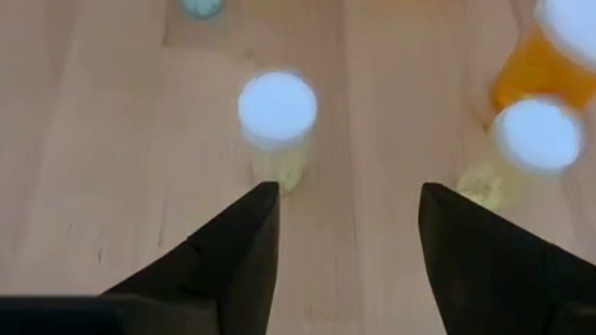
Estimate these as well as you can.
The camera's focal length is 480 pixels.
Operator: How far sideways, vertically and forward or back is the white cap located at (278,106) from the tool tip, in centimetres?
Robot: left 2.0 cm, then up 0.8 cm, then forward 5.5 cm
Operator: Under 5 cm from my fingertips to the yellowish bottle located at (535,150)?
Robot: no
